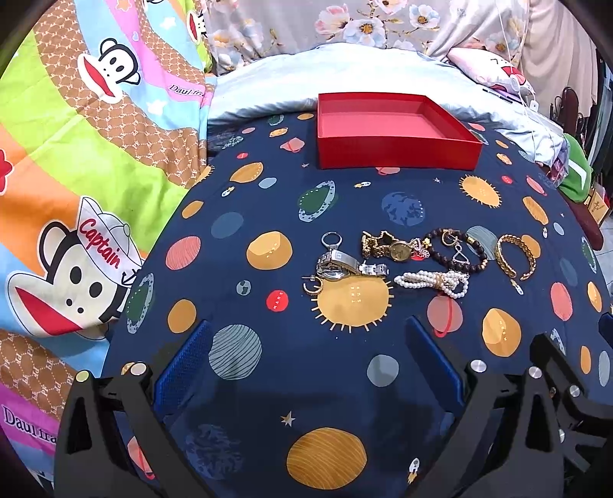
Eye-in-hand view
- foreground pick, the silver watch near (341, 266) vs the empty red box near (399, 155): The silver watch.
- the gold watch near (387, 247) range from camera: 20.4 cm.
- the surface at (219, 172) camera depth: 34.9 cm.
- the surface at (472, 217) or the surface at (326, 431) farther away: The surface at (472, 217).
